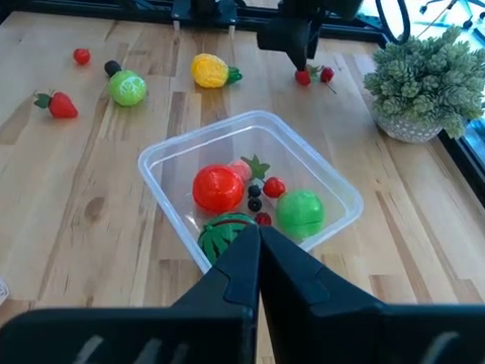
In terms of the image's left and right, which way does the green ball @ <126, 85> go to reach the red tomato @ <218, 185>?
right
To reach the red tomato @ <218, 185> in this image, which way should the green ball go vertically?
down
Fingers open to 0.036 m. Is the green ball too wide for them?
yes
